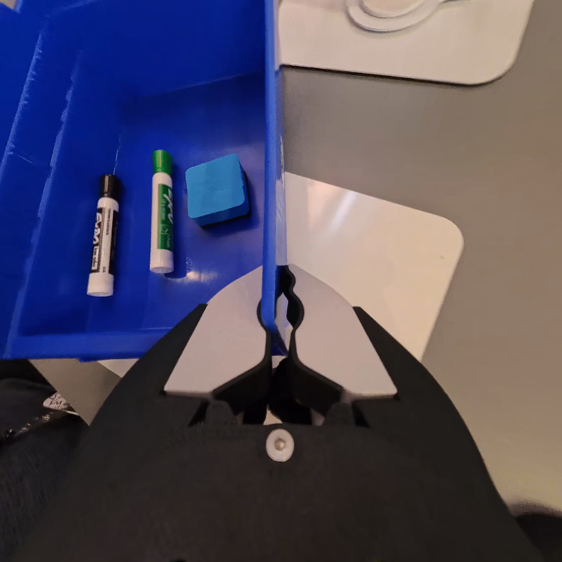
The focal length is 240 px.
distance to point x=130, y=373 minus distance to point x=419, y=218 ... -11.8 cm.
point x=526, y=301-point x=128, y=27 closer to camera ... Point x=526, y=301.
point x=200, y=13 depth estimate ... 19.7 cm.
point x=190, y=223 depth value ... 20.5 cm.
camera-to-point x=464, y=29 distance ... 20.6 cm.
